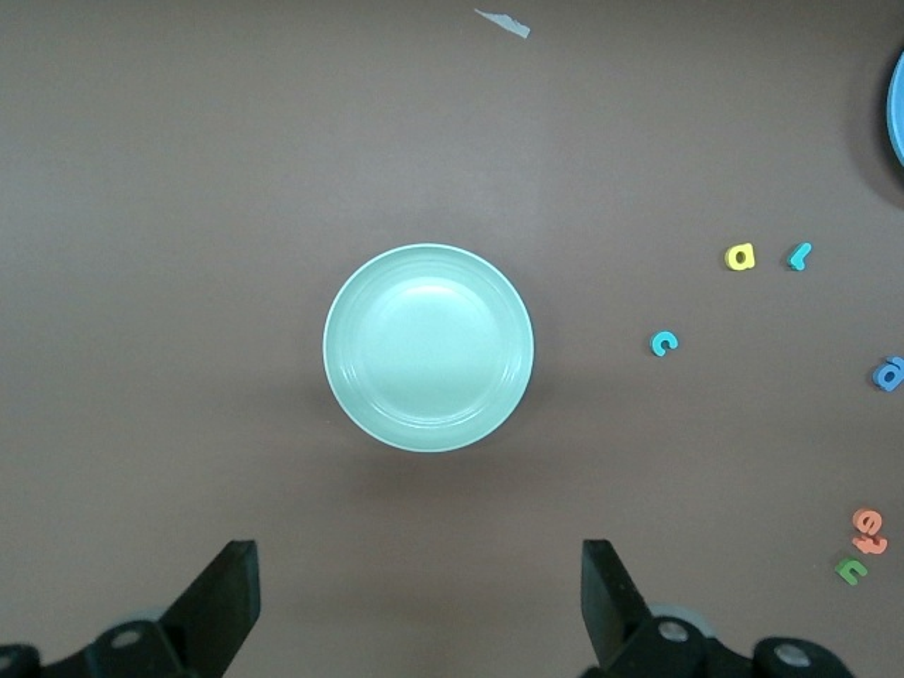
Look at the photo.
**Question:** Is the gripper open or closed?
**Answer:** It is open.

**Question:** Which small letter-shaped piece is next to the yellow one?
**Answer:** A light blue letter-shaped piece is next to the yellow one.

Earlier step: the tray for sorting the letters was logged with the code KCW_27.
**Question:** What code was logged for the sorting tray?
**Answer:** The sorting tray was logged with the code KCW_27.

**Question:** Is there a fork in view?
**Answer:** No, there is no fork in view.

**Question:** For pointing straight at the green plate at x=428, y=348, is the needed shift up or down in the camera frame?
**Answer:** I'd say up.

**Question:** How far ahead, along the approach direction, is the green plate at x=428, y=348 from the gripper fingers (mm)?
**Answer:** Around 374mm to go.

